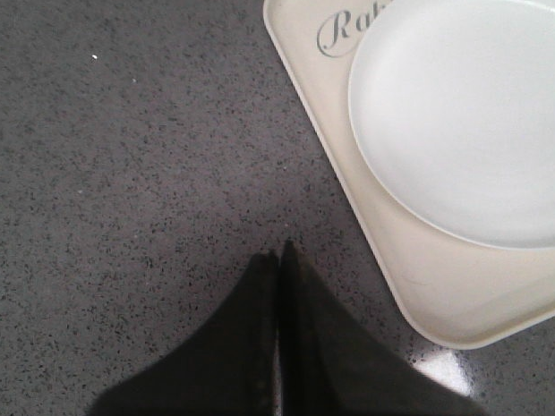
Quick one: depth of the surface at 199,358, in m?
The depth is 0.072 m.
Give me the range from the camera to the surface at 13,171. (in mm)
Roughly 309 mm from the viewpoint.
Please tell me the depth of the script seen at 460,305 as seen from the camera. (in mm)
250 mm.
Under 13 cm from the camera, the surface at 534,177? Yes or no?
no
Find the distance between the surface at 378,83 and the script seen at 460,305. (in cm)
Somewhere around 14.7 cm.
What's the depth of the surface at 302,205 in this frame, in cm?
Around 27.8 cm.
